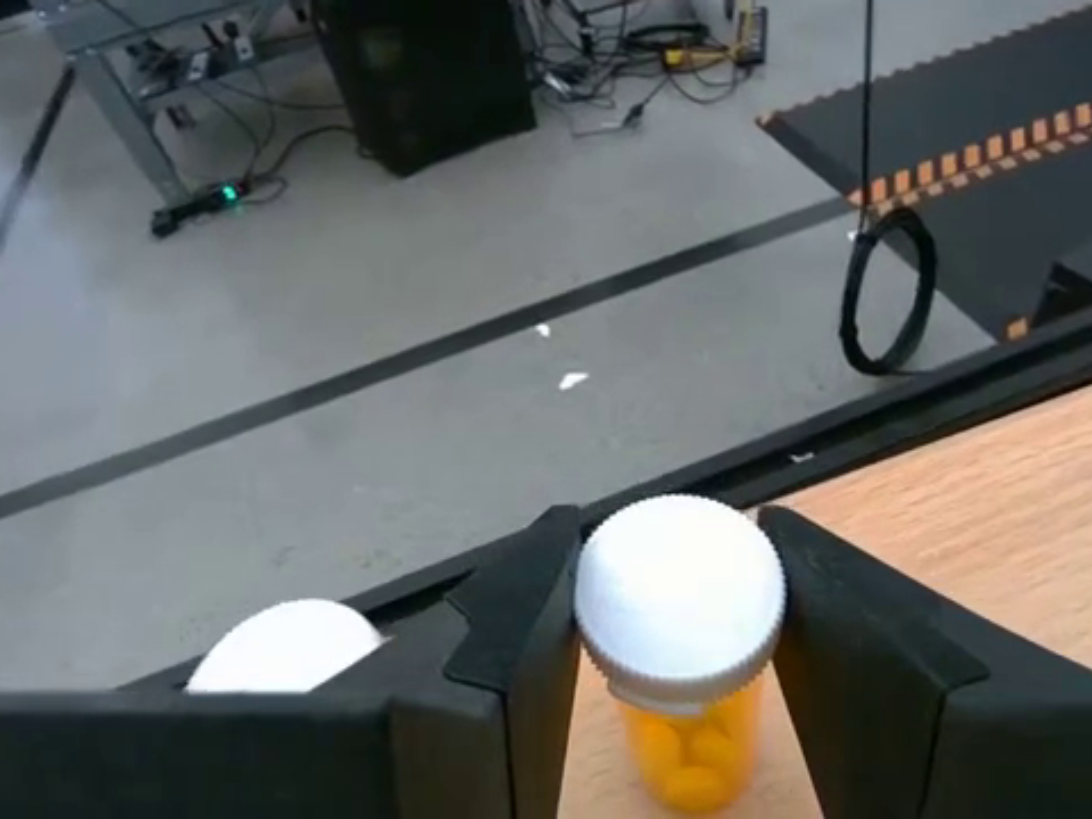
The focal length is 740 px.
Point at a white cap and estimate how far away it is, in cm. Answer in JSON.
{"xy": [676, 583], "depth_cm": 8.6}
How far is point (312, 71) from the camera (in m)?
2.467
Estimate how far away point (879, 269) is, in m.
1.447
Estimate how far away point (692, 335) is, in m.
1.450
